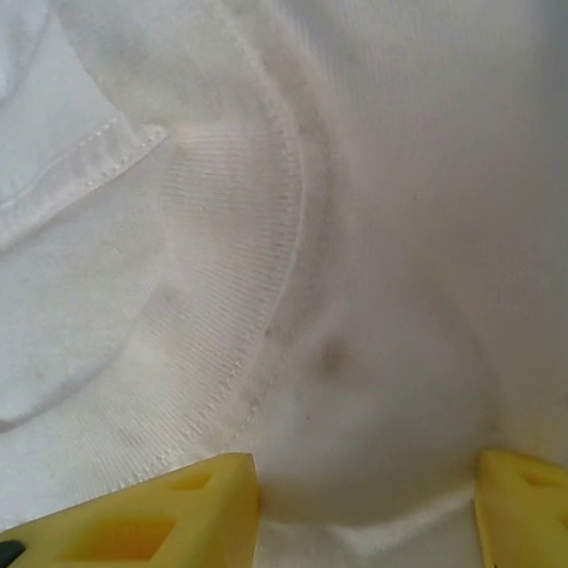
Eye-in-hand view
(1) How far left or right should I steer the arm to line up with the t-shirt at x=377, y=355?
Solution: Roughly 2 mm right.
(2) What is the forward (approach-axis) distance from the jaw tips to the t-shirt at x=377, y=355?
Solution: 14 mm.
